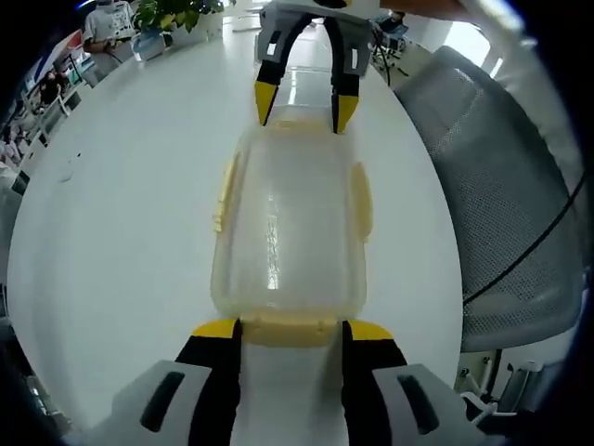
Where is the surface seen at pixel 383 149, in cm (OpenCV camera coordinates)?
(10.3, -9.3, 19.8)

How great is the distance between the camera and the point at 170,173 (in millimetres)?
164

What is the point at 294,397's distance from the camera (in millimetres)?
105

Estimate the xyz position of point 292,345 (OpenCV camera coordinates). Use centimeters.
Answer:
(-0.2, 8.1, 12.0)

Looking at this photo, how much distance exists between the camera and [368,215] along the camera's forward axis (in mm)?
163

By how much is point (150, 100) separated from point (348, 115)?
1.097ft

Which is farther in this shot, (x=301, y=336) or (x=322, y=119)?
(x=322, y=119)

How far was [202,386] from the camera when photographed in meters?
0.043

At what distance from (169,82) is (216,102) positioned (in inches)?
7.53

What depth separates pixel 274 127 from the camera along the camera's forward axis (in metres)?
0.194

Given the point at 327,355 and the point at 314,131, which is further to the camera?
the point at 314,131

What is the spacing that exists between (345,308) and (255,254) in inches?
3.05

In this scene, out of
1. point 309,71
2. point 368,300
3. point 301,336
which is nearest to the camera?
point 301,336

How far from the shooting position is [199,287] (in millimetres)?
129

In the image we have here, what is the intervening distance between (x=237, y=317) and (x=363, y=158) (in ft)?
0.614

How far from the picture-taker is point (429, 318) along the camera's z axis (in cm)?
13.2

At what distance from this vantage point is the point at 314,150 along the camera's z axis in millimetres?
185

